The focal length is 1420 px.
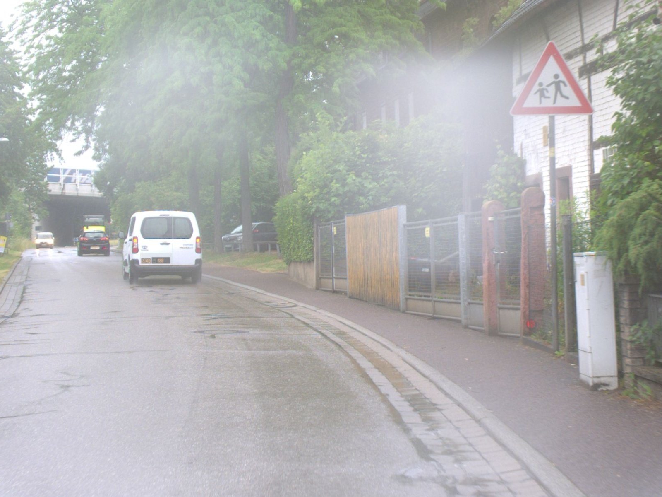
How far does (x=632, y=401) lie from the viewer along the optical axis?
35.4 ft

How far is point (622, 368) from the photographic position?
11285mm

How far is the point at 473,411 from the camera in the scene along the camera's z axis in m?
10.8

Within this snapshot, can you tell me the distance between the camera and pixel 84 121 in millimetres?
72310

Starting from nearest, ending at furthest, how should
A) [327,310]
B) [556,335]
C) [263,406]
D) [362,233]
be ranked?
1. [263,406]
2. [556,335]
3. [327,310]
4. [362,233]

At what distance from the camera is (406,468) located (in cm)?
861

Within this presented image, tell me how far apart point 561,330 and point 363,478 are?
6.89 m

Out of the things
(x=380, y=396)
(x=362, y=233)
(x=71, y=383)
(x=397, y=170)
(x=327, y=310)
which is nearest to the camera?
(x=380, y=396)

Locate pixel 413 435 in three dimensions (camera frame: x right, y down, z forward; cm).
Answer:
(57, 130, 990)

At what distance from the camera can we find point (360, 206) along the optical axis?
99.7ft

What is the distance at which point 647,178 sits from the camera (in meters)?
11.8

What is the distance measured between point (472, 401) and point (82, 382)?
3.81 m

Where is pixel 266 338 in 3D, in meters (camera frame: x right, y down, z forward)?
(-0.79, 1.09, 17.27)

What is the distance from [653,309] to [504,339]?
5.89 metres

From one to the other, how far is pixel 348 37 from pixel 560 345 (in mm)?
28665

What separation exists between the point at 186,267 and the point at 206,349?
58.4ft

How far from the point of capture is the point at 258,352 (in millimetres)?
15676

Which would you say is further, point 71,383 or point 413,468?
point 71,383

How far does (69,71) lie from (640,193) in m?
54.7

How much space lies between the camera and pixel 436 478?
27.2 feet

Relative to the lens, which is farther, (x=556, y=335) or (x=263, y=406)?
(x=556, y=335)

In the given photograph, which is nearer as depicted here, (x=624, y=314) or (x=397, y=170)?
(x=624, y=314)

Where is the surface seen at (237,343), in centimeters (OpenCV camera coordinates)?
(-112, 113, 1688)
